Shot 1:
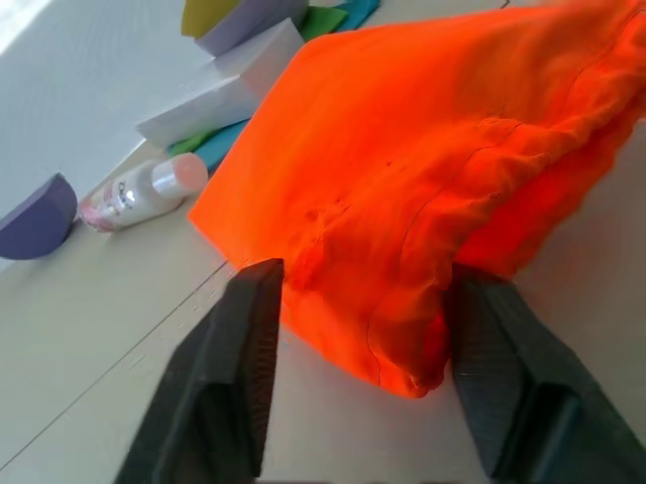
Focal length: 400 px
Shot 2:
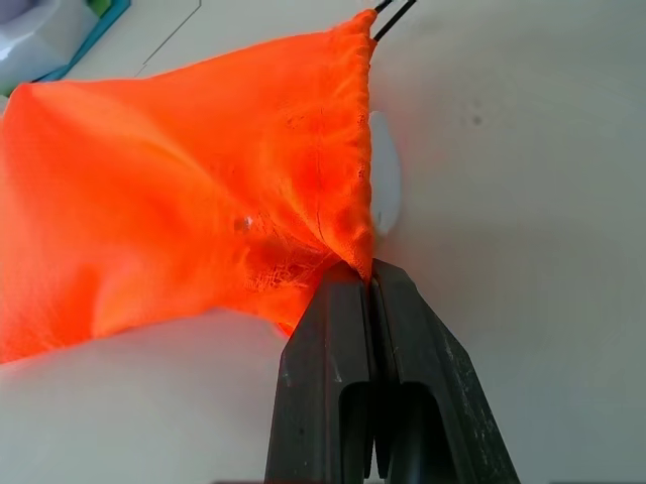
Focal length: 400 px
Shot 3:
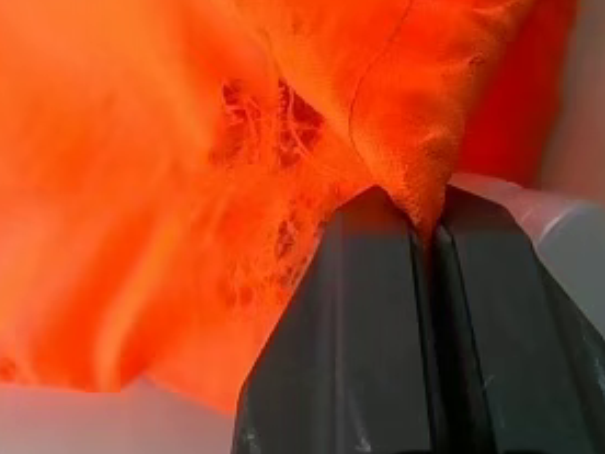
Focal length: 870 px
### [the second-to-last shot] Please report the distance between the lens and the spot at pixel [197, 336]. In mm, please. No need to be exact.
129

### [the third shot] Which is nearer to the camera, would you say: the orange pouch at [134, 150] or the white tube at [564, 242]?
white tube

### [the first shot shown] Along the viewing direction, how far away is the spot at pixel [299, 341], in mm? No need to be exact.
136

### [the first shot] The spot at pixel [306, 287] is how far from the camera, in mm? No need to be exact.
106

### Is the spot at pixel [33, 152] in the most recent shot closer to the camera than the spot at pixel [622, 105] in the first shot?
No

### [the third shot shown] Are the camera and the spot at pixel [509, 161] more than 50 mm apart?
Yes

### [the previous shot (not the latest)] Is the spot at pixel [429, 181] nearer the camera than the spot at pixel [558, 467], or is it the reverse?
spot at pixel [558, 467]

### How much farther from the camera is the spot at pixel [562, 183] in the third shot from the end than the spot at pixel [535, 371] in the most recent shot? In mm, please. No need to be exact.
29

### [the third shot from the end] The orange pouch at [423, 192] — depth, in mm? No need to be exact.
91

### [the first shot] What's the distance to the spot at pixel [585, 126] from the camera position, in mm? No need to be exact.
90

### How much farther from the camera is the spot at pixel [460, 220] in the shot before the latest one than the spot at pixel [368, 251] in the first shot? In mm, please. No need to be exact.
24

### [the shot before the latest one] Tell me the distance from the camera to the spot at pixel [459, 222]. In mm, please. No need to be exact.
114

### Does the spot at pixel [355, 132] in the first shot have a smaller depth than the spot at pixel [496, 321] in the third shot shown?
No

